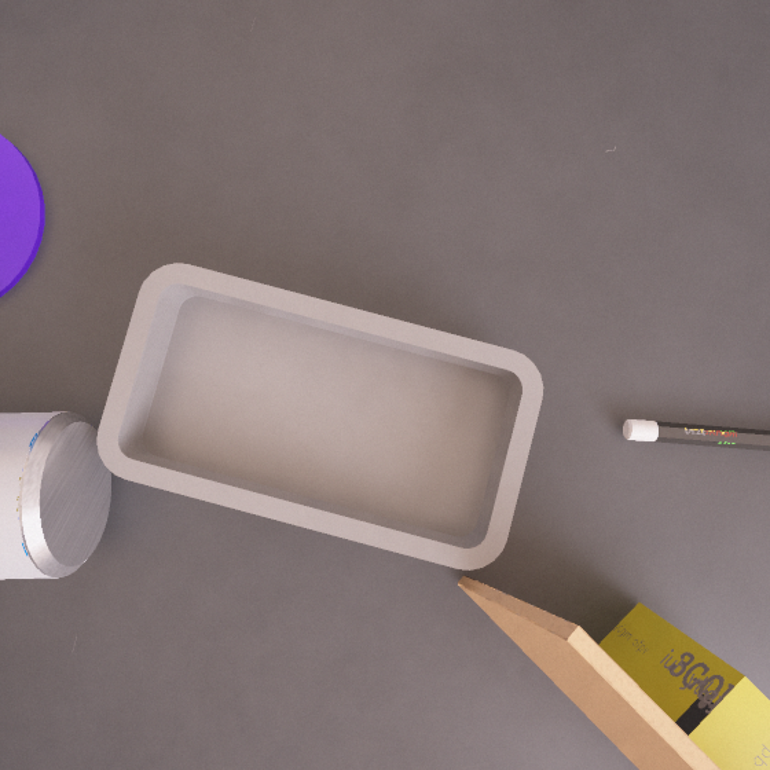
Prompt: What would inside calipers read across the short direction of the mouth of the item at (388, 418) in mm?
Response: 75 millimetres

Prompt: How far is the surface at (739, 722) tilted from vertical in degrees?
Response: 90 degrees

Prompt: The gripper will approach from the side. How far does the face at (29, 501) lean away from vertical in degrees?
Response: 45 degrees

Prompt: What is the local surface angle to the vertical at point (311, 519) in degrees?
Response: 90 degrees

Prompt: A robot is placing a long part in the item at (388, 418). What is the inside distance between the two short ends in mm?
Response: 156 millimetres

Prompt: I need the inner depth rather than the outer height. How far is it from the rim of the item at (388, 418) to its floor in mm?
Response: 26 millimetres

